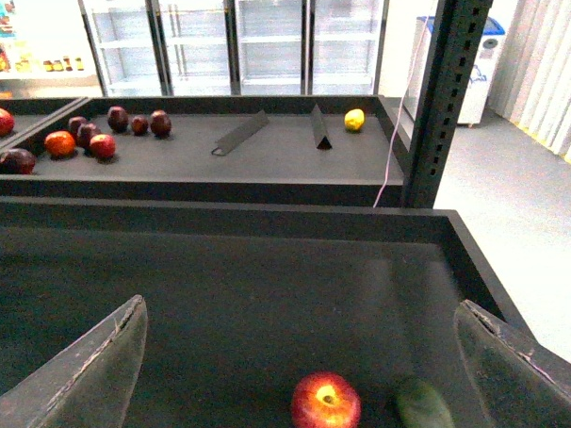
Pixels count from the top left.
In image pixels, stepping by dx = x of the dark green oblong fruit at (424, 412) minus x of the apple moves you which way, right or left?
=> Right.
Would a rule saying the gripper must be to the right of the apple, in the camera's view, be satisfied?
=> No.
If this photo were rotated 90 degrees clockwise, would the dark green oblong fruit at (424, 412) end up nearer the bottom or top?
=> Bottom.
